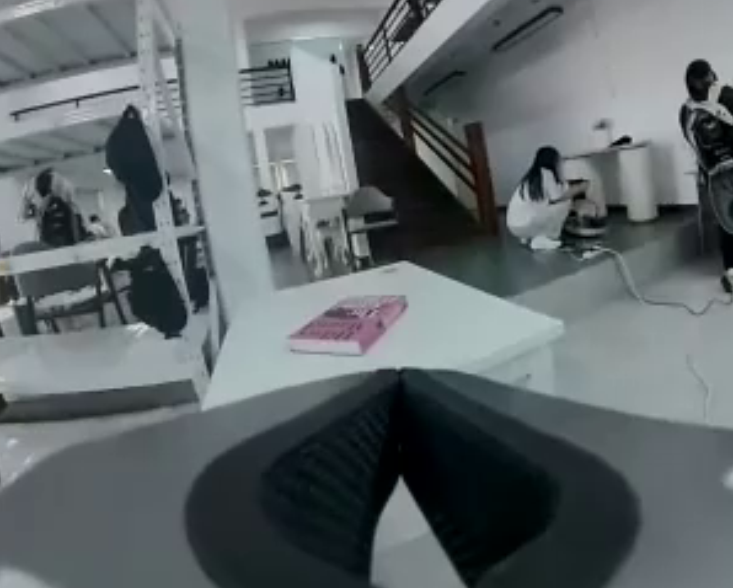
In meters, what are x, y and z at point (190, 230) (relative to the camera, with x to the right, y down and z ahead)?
(-0.730, -0.237, 1.460)

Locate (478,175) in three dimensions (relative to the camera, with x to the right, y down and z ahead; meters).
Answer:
(1.301, -1.336, 3.997)

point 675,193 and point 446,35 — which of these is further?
point 446,35

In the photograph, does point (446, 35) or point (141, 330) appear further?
point (446, 35)

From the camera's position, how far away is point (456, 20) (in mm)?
3321

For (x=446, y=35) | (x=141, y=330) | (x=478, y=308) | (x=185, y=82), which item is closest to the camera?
(x=478, y=308)

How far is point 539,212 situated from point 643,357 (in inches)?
60.51

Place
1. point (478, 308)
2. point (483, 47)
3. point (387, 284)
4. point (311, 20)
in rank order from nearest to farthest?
point (478, 308) → point (387, 284) → point (483, 47) → point (311, 20)

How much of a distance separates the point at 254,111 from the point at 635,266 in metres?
7.063

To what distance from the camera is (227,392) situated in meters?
0.628

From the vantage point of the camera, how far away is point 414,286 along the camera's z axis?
1021 millimetres

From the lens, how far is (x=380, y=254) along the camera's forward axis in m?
3.959

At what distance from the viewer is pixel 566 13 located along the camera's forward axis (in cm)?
305.2

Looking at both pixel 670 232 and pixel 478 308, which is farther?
pixel 670 232

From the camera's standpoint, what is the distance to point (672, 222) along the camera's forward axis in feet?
8.532

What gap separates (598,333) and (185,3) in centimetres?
282.1

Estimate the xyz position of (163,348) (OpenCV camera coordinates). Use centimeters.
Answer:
(-76.0, 23.0, 136.4)

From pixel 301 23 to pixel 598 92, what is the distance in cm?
623.8

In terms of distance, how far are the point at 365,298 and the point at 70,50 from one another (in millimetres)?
1593

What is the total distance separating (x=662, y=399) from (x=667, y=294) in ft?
3.964

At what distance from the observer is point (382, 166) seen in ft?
17.961

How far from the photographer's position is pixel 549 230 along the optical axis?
2.904m

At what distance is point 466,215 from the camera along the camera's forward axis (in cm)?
460.8
